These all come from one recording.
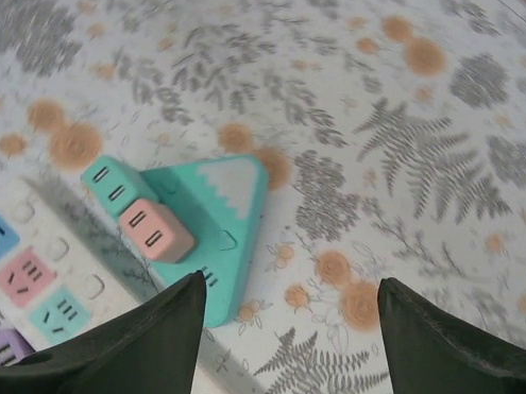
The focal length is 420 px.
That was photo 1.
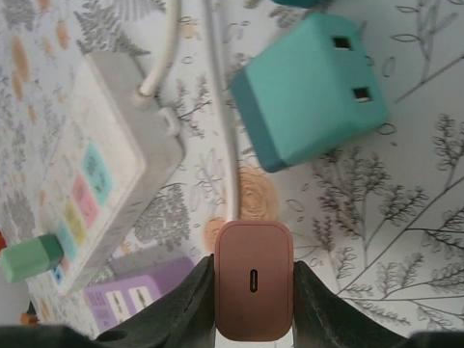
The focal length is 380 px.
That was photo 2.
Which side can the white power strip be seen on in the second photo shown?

left

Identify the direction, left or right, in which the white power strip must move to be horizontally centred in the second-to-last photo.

right

